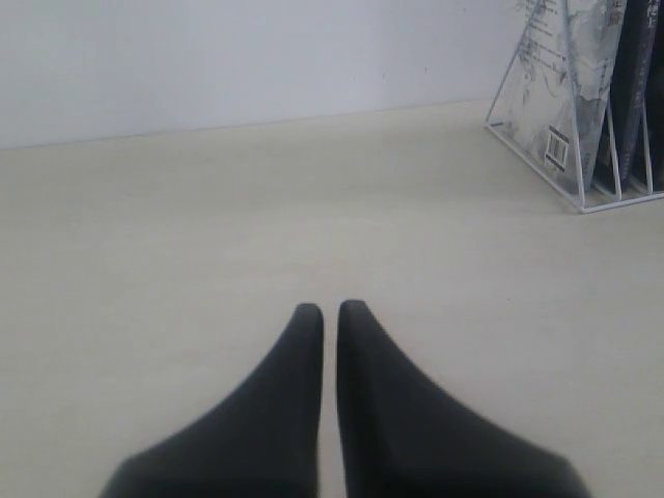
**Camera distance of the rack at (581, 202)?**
459 mm

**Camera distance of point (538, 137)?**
517 mm

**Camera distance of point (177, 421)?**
317 mm

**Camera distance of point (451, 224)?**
456 mm

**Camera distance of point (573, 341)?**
337 mm

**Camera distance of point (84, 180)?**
597 mm

